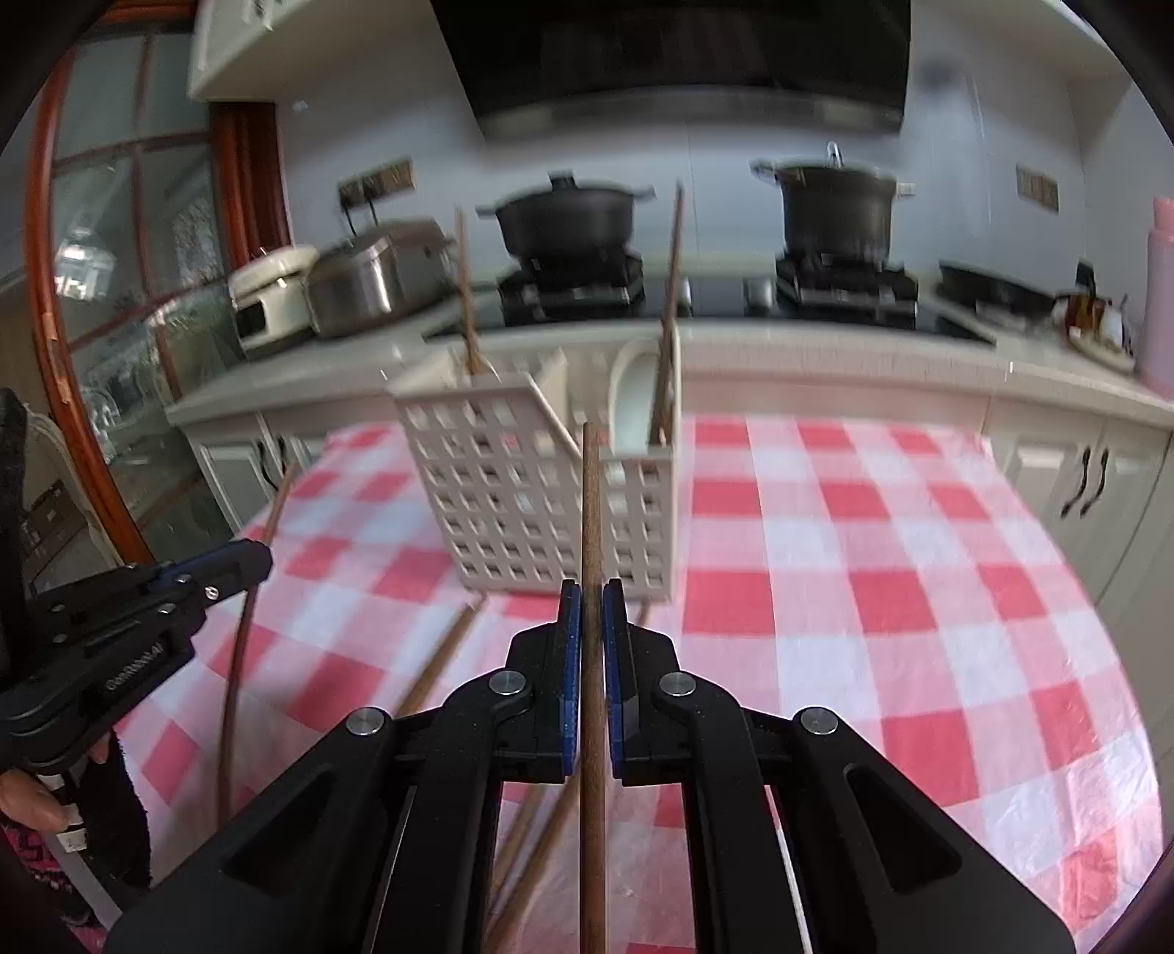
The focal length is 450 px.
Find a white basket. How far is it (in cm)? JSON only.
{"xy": [495, 452], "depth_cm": 23.0}
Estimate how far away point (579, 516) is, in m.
0.24
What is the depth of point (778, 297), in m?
0.61
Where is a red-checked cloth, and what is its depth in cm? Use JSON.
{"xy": [866, 571], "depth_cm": 26.7}
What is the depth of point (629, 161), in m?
0.81
